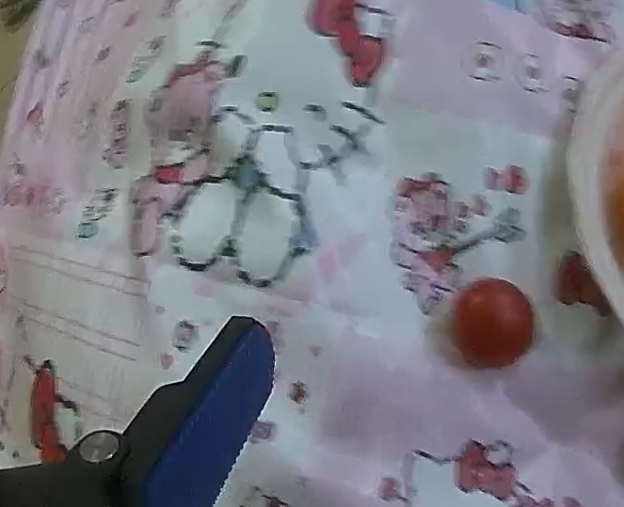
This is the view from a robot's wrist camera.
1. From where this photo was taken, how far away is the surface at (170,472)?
Looks like 8.3 centimeters.
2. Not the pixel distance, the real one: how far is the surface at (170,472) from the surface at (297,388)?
It comes to 11.8 centimeters.
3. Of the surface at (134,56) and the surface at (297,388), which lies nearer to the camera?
The surface at (297,388) sits closer.
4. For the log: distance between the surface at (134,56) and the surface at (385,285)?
It comes to 15.7 centimeters.
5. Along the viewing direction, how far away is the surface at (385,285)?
The depth is 21.2 centimeters.
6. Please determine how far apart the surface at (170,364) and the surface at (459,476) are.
Best guess: 10.8 centimeters.
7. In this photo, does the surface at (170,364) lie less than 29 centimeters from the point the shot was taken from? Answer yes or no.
Yes
